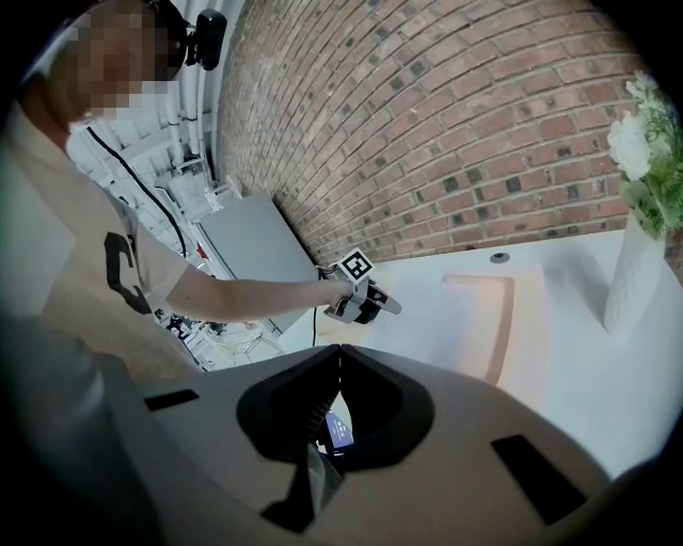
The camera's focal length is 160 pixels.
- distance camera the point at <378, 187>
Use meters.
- The point at <378, 187> sits about 0.585 meters away.
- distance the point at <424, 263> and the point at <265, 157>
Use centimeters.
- Estimated: 116.0 centimeters.
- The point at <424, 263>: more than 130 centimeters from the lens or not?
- No.
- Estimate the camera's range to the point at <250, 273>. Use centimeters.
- 93.4 centimeters or so.
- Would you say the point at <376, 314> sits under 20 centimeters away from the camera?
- No.
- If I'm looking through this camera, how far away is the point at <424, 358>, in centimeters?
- Approximately 27.8 centimeters.
